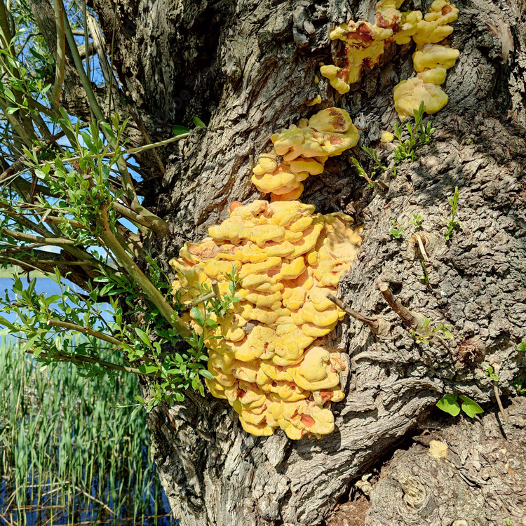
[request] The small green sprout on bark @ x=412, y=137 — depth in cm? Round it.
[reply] 75 cm
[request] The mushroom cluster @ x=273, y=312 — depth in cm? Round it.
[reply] 75 cm
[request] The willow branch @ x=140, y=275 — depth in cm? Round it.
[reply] 71 cm
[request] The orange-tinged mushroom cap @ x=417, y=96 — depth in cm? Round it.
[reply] 75 cm
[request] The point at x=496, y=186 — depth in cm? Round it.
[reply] 69 cm
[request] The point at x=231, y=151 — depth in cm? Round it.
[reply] 82 cm
